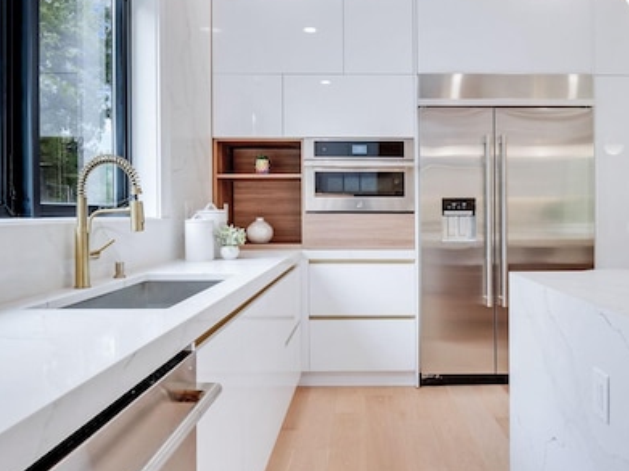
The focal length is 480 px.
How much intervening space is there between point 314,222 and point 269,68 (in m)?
1.02

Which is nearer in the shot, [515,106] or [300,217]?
[515,106]

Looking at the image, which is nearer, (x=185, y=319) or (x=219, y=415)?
(x=185, y=319)

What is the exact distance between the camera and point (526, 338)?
62.6 inches

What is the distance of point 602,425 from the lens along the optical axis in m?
1.09

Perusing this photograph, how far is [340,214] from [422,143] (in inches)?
27.4

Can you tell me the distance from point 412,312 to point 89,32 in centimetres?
224

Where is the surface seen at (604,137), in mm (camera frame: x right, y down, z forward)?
(1849, -627, 2825)

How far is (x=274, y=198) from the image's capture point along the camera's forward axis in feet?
11.3

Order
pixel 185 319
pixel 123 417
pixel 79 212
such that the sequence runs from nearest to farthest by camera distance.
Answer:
pixel 123 417, pixel 185 319, pixel 79 212

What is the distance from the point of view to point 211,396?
3.57ft

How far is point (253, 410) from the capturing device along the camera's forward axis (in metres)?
1.75

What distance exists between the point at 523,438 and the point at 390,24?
2453 millimetres

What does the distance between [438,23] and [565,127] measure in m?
1.04

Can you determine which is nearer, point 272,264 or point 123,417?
point 123,417

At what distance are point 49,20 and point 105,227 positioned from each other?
2.55ft

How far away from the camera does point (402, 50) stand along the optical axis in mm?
2953

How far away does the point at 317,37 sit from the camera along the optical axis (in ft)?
9.92

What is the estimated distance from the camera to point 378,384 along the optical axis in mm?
3083

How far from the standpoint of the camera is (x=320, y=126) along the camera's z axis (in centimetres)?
307

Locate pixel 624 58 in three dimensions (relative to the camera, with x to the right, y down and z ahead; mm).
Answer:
(1993, -1138, 2803)

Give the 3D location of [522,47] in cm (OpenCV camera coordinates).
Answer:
(132, -120, 285)

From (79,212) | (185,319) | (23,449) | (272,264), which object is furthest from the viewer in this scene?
(272,264)
